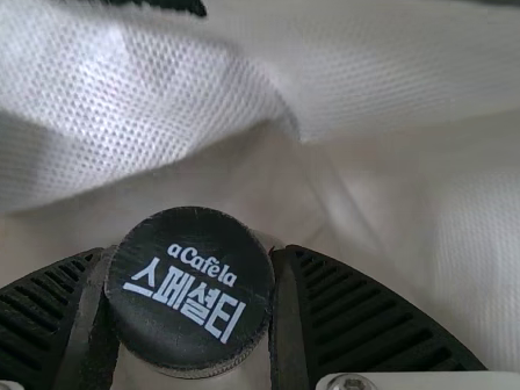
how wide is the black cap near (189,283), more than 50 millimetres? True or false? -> false
